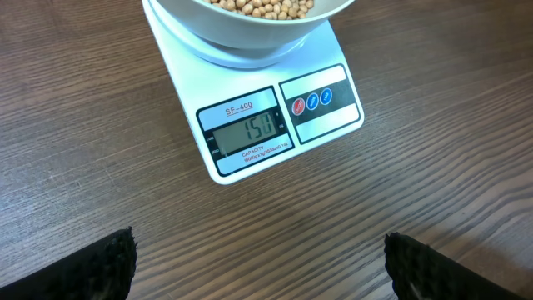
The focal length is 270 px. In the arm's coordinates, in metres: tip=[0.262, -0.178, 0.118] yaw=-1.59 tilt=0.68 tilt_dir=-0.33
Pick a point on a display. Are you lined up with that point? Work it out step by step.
Display: at (252, 129)
Going straight down, the gripper lands at: (228, 220)
Offset right in the picture ≈ 0.016 m
Offset up in the picture ≈ 0.072 m
Picture right, in the arm's axes = (cos(yaw), sin(yaw)) = (cos(-1.59), sin(-1.59)) = (-0.019, -1.000)
Picture up, in the arm's axes = (-sin(yaw), cos(yaw)) = (1.000, -0.019)
Move = offset right · picture right + offset up · picture up = 0.016 · (-0.019, -1.000) + 0.072 · (1.000, -0.019) = (0.072, -0.017) m
New position = tip + move = (0.262, -0.178) + (0.072, -0.017) = (0.334, -0.195) m
Distance to move = √(0.072² + (-0.017)²) = 0.074 m
Lined up (within 0.02 m)? 0.074 ≥ 0.02, so no
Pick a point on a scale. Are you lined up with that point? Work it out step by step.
Scale: at (271, 103)
Going straight down, the gripper lands at: (228, 220)
Offset right in the picture ≈ 0.029 m
Offset up in the picture ≈ 0.095 m
Picture right, in the arm's axes = (cos(yaw), sin(yaw)) = (cos(-1.59), sin(-1.59)) = (-0.019, -1.000)
Picture up, in the arm's axes = (-sin(yaw), cos(yaw)) = (1.000, -0.019)
Move = offset right · picture right + offset up · picture up = 0.029 · (-0.019, -1.000) + 0.095 · (1.000, -0.019) = (0.094, -0.031) m
New position = tip + move = (0.262, -0.178) + (0.094, -0.031) = (0.356, -0.209) m
Distance to move = √(0.094² + (-0.031)²) = 0.099 m
Lined up (within 0.02 m)? 0.099 ≥ 0.02, so no
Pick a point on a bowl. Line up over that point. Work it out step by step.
Bowl: at (239, 32)
Going straight down, the gripper lands at: (228, 220)
Offset right in the picture ≈ -0.006 m (measured in the arm's xy plane; from this camera angle, the point appears right of the landing spot)
Offset up in the picture ≈ 0.110 m
Picture right, in the arm's axes = (cos(yaw), sin(yaw)) = (cos(-1.59), sin(-1.59)) = (-0.019, -1.000)
Picture up, in the arm's axes = (-sin(yaw), cos(yaw)) = (1.000, -0.019)
Move = offset right · picture right + offset up · picture up = -0.006 · (-0.019, -1.000) + 0.110 · (1.000, -0.019) = (0.110, 0.004) m
New position = tip + move = (0.262, -0.178) + (0.110, 0.004) = (0.372, -0.174) m
Distance to move = √(0.110² + 0.004²) = 0.110 m
Lined up before moving (within 0.02 m)? 0.110 ≥ 0.02, so no
